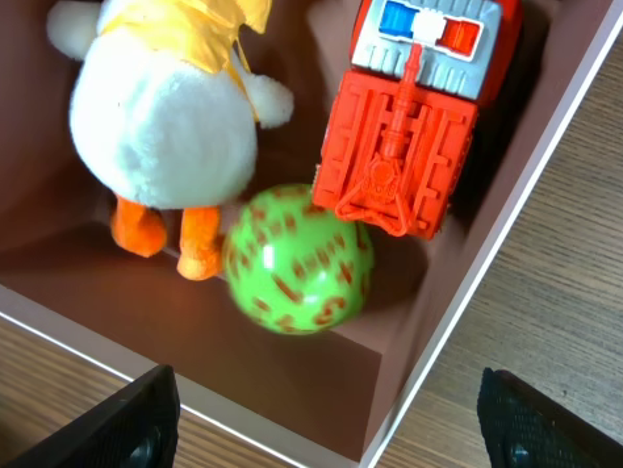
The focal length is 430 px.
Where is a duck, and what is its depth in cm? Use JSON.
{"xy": [166, 113], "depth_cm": 14.6}
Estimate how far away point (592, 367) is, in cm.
21.3
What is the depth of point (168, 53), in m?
0.15
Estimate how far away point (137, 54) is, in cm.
14.6
